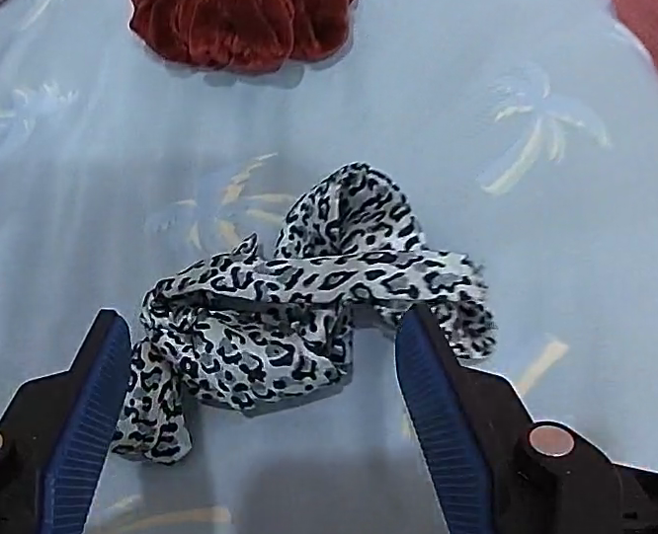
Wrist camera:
Relative to the camera, the spot at <577, 266> sits at a depth of 15.5 centimetres.
The camera's distance to the spot at <338, 257> comes out to 14.8 centimetres.
Between the spot at <292, 359> and the spot at <261, 13>, the one closer to the camera is the spot at <292, 359>.
